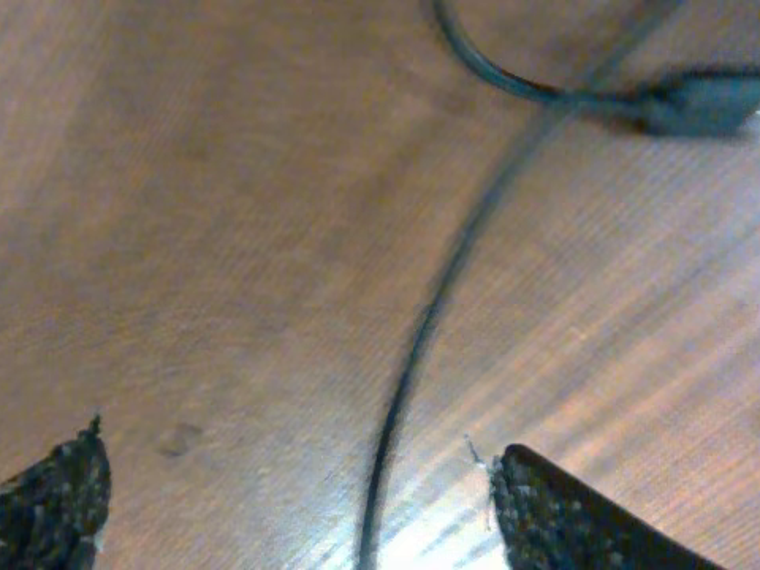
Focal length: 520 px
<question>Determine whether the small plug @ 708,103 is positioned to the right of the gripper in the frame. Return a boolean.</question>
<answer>true</answer>
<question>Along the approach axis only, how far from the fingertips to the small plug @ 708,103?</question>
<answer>3.8 centimeters</answer>
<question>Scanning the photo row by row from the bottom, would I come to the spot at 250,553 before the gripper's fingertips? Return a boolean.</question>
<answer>true</answer>
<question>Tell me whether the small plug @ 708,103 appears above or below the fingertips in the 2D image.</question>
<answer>above</answer>
